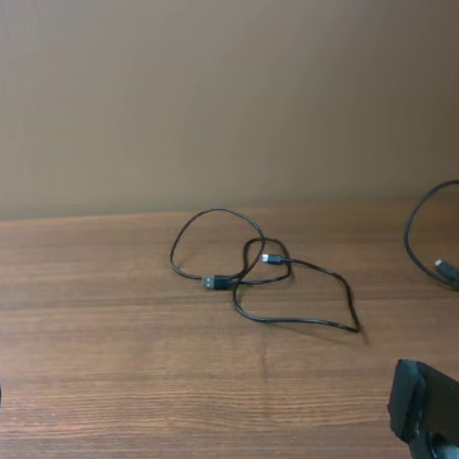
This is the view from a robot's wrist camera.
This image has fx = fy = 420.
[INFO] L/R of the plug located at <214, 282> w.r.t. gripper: Right.
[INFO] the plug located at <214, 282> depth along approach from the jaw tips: 306 millimetres.
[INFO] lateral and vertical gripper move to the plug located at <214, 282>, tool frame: Right by 12 millimetres, down by 165 millimetres.
